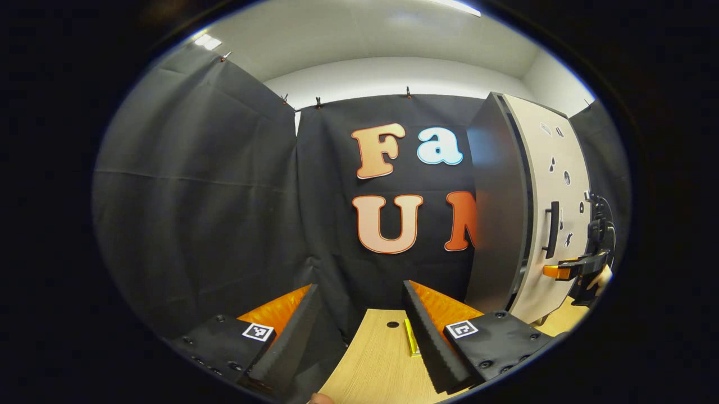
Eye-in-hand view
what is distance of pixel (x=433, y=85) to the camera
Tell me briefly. Around 88.6 cm.
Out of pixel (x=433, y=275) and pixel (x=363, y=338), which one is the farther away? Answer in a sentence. The farther one is pixel (x=433, y=275).
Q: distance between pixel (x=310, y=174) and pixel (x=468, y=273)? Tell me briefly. Looks like 100.4 cm.
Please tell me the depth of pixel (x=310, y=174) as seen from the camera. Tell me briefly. About 92.9 cm from the camera.
